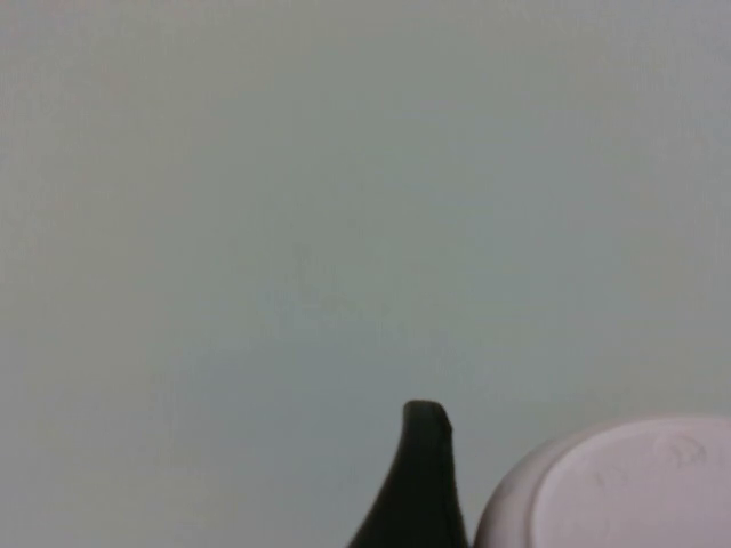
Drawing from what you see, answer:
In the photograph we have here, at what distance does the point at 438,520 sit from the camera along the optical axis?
8.6 cm

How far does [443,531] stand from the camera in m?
0.085

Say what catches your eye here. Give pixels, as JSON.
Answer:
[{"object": "pale pink cup", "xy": [623, 485]}]
